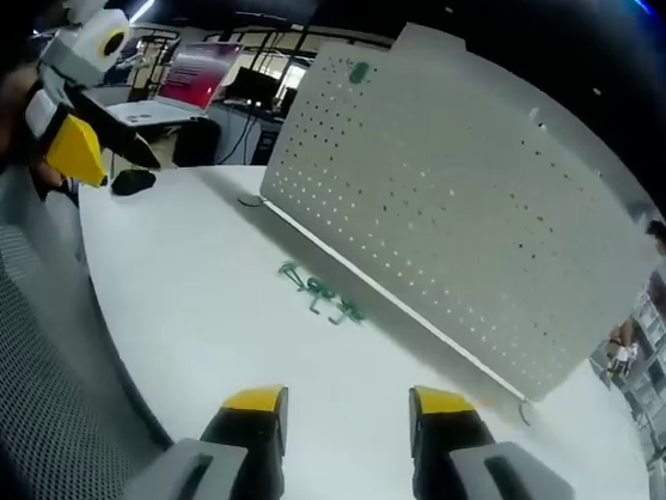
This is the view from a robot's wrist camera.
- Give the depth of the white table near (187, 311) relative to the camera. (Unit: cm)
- 23.9 cm
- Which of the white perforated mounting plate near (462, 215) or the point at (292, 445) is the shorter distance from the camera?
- The point at (292, 445)
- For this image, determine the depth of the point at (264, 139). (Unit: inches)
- 85.7 in
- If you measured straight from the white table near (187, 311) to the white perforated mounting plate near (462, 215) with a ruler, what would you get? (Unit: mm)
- 378 mm
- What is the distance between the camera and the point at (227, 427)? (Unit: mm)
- 64 mm
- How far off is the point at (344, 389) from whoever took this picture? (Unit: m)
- 0.240 m
